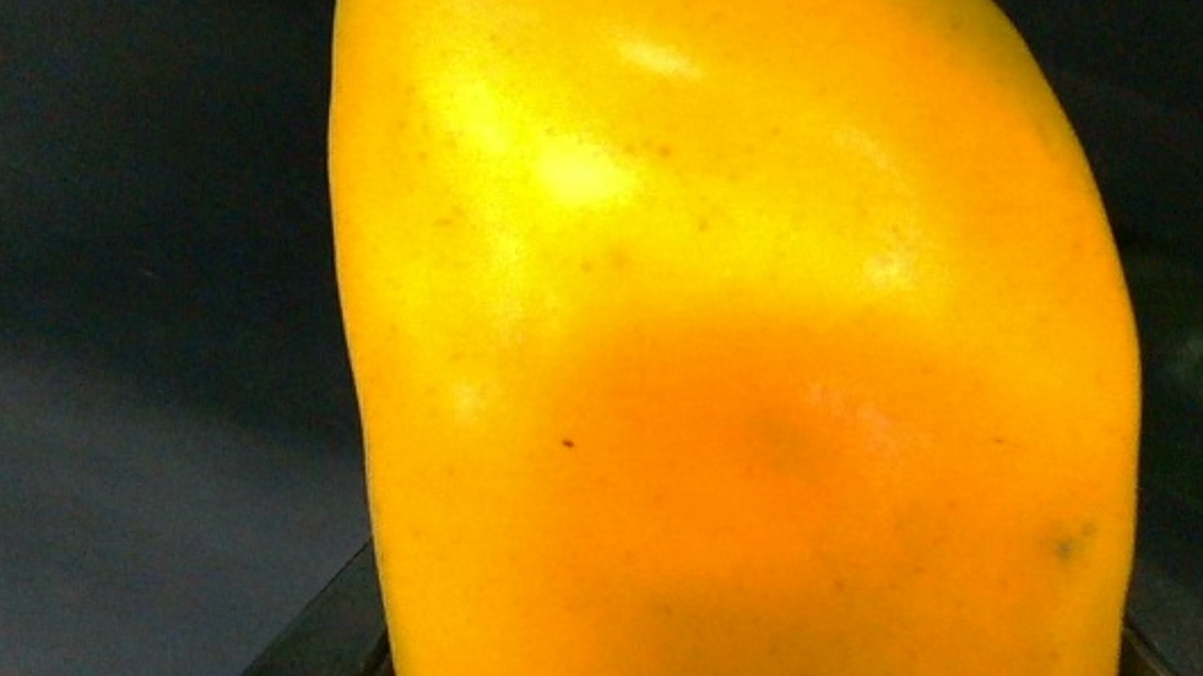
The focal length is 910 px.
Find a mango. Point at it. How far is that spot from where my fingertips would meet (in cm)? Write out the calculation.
Where the fingertips would meet: pixel (716, 474), depth ≈ 10.0 cm
Mango: pixel (736, 309), depth ≈ 5.7 cm
Ahead = object depth − fingertip depth = 5.7 − 10.0 = -4.3 cm
Right of the fingertips ≈ -0.2 cm
Down from the fingertips ≈ -2.0 cm
Distance = √(ahead² + right² + down²) = √((-4.3)² + (-0.2)² + (-2.0)²) = 4.7 cm
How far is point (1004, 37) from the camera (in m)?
0.067
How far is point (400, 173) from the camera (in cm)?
6.2
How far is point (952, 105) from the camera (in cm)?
6.1
